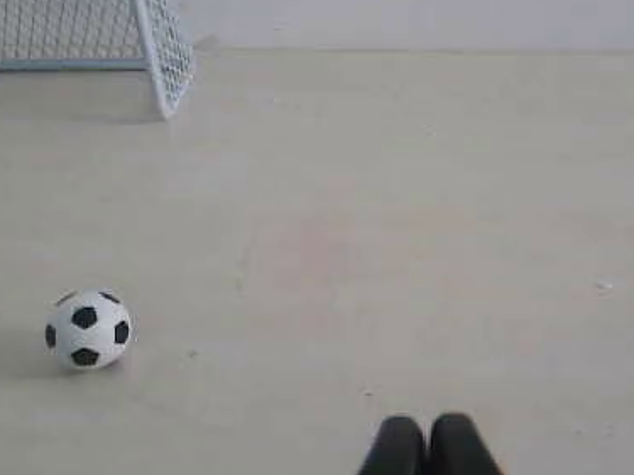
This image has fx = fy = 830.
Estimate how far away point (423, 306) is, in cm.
41.6
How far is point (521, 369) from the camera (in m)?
0.38
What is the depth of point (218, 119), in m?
0.58
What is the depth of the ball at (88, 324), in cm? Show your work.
Physical span ≈ 3.5 cm
Endpoints: (88, 291), (88, 369)
Apparent span = 369 - 291 = 78 px
Depth = focal length * physical span / apparent span = 830 * 3.5 / 78 = 37.2 cm
